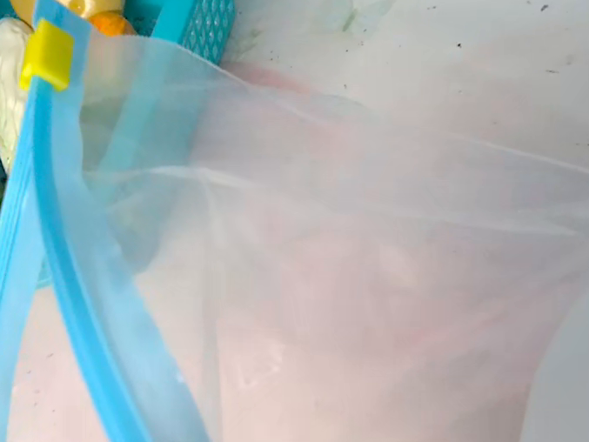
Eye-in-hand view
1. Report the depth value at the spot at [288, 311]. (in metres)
0.324
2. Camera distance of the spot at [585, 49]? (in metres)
0.345
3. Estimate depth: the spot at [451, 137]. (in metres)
0.342
